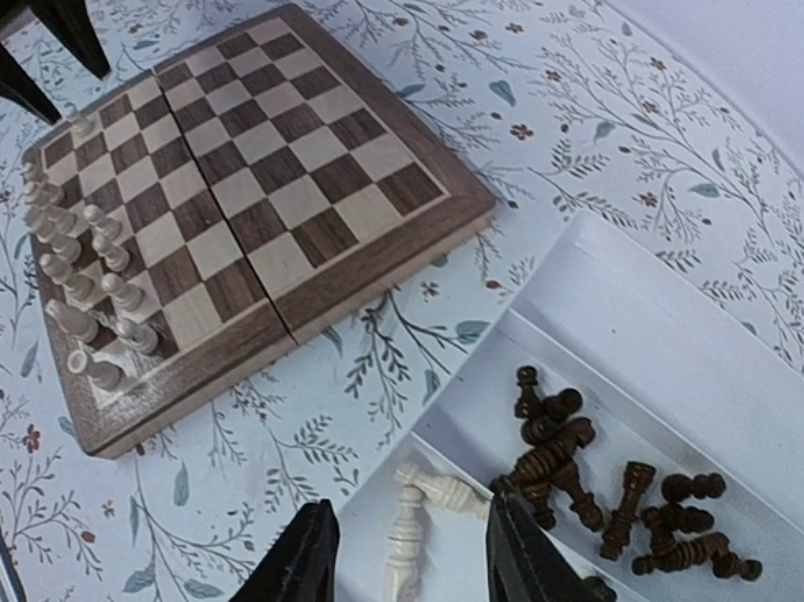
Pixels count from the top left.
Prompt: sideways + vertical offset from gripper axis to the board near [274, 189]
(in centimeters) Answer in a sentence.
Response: To line the gripper up with the board near [274, 189] in its own frame, it should move 7.9 cm to the left and 2.2 cm up.

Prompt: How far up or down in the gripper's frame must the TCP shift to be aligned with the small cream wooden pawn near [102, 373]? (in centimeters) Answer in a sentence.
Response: The up/down offset of the small cream wooden pawn near [102, 373] from the tool axis, in the tool frame, is 4.9 cm down.

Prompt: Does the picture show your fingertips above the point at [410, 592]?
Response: Yes.

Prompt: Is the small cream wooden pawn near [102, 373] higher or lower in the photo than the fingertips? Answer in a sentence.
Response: The small cream wooden pawn near [102, 373] is higher in the photo.

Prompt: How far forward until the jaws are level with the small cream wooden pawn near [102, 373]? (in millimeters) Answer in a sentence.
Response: In the gripper's forward direction, the gap from the tips to the small cream wooden pawn near [102, 373] measures 112 mm.

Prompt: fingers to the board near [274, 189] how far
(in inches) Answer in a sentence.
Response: The distance separating the board near [274, 189] from the fingertips is 8.9 in.

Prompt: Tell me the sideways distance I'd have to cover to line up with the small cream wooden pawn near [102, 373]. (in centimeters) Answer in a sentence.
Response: Relative to the jaws, the side-to-side position of the small cream wooden pawn near [102, 373] is 16.5 cm to the left.

